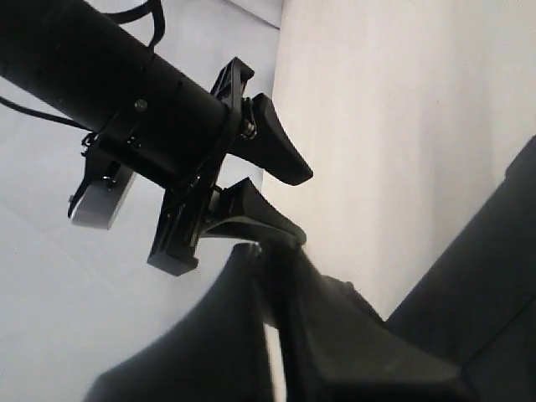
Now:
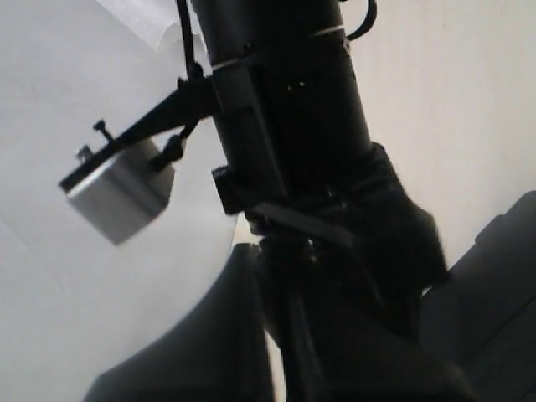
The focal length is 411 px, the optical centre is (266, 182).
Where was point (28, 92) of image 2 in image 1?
hidden
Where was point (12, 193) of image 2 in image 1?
[18, 178]
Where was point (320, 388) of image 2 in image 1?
on the gripper
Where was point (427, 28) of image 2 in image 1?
out of view
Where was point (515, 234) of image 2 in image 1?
out of view
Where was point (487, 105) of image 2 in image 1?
out of view
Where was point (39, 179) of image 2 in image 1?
[43, 160]
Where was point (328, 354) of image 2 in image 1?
on the gripper
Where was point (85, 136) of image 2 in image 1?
hidden
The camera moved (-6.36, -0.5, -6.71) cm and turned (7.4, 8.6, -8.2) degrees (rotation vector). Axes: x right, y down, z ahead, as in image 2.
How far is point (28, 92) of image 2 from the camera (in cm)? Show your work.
Same point in image 1: hidden, so can't triangulate
Depth ~ 61.0 cm
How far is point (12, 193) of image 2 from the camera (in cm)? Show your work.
Same point in image 1: (18, 178)
Lens distortion: small
Without the rotation = (18, 178) rotated by (-7.4, -8.6, 8.2) degrees = (-76, 189)
Disparity in x = -76 - 12 = -88 px
Pixels from centre = -76 - 266 = -342 px
Depth = (focal length * move right - pixels from centre * move ahead) / disparity = (411 * (-6.36) - (-342) * (-6.71)) / (-88) = (-2613.96 - 2294.82) / (-88) = -4908.78 / (-88) = 55.8 cm
